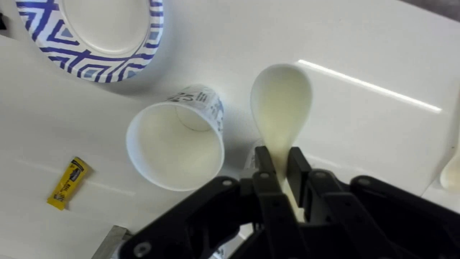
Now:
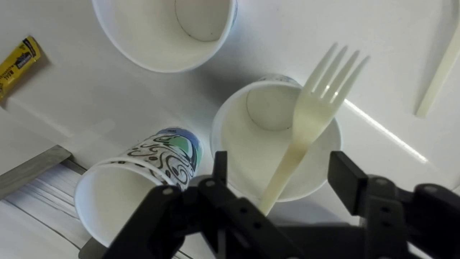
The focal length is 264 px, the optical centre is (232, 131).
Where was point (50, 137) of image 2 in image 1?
[107, 221]
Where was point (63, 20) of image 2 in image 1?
[96, 140]
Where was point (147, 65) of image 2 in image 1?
[177, 190]
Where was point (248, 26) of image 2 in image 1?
[233, 111]
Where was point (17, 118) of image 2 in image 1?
[79, 214]
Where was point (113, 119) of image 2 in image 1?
[152, 197]
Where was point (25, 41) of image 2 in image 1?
[73, 161]
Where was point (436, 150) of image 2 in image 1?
[405, 161]
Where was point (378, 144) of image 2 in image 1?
[360, 166]
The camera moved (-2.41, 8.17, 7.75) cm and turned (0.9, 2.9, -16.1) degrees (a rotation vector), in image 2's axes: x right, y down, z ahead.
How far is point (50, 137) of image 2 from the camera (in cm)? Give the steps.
In image 1: (107, 221)
Lens distortion: small
Corrected for the turn = (107, 221) rotated by (-0.9, -2.9, 16.1) degrees = (68, 187)
Disparity in y = 187 - 137 = 50 px
Pixels from centre = 187 - 131 = 56 px
Depth = (focal length * move down - pixels from centre * move ahead) / disparity = (264 * 8.17 - 56 * 7.75) / 50 = (2156.88 - 434) / 50 = 1722.88 / 50 = 34.5 cm
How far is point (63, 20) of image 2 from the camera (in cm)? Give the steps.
In image 1: (96, 140)
Lens distortion: small
Corrected for the turn = (96, 140) rotated by (-0.9, -2.9, 16.1) degrees = (81, 103)
Disparity in y = 103 - 20 = 83 px
Pixels from centre = 103 - 131 = -28 px
Depth = (focal length * move down - pixels from centre * move ahead) / disparity = (264 * 8.17 - (-28) * 7.75) / 83 = (2156.88 - (-217)) / 83 = 2373.88 / 83 = 28.6 cm
